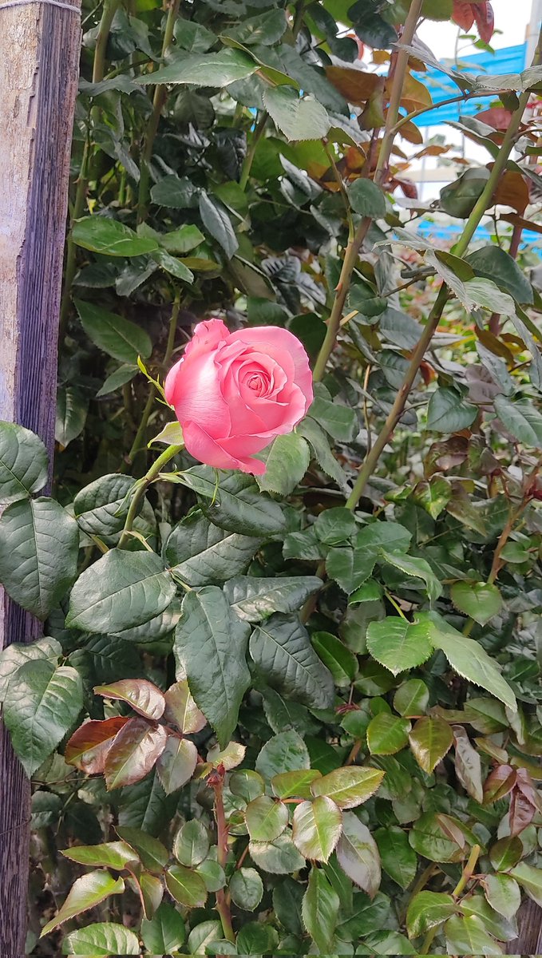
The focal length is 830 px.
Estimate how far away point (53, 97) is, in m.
0.430
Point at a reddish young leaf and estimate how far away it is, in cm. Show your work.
Pixel: (134, 752)
Opposite edges: (107, 789), (155, 723)
Size in pixels = sqrt((155 - 107)^2 + (789 - 723)^2) = 82 px
Actual size: about 4.0 cm
Depth = focal length * actual size / size in pixels = 830 * 4.0 / 82 = 40.5 cm
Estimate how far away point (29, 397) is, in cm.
44.5
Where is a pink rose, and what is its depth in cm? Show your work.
Pixel: (239, 392)
Opposite edges: (192, 455), (284, 330)
Size in pixels = sqrt((284 - 192)^2 + (455 - 330)^2) = 155 px
Actual size: about 6.7 cm
Depth = focal length * actual size / size in pixels = 830 * 6.7 / 155 = 35.9 cm
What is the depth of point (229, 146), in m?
0.618
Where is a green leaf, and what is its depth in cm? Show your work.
Pixel: (216, 648)
Opposite edges: (203, 589), (224, 746)
Size in pixels = sqrt((224 - 203)^2 + (746 - 589)^2) = 158 px
Actual size: about 7.6 cm
Depth = focal length * actual size / size in pixels = 830 * 7.6 / 158 = 39.9 cm
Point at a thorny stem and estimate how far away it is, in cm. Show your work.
Pixel: (222, 862)
Opposite edges: (219, 784), (226, 939)
Size in pixels = sqrt((226 - 219)^2 + (939 - 784)^2) = 155 px
Actual size: about 8.3 cm
Depth = focal length * actual size / size in pixels = 830 * 8.3 / 155 = 44.4 cm
